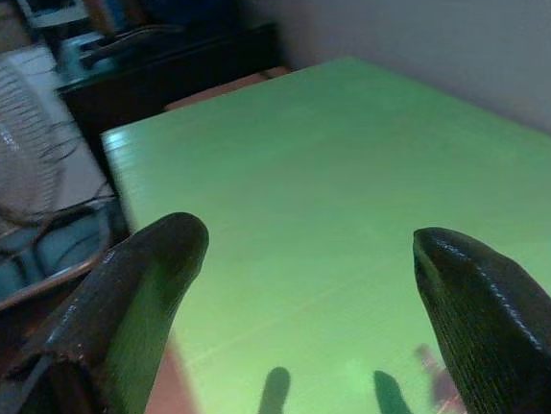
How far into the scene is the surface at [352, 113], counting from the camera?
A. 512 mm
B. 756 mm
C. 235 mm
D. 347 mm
A.
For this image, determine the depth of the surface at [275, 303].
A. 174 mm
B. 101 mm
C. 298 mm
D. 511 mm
C.
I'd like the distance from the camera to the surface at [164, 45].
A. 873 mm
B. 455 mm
A.
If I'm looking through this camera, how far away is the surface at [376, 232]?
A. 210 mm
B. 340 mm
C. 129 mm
B.
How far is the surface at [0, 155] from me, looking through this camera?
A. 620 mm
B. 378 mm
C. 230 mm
A.
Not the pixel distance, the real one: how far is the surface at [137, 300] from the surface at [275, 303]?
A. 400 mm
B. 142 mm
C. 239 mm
C.
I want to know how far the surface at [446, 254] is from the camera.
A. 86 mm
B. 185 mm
A.
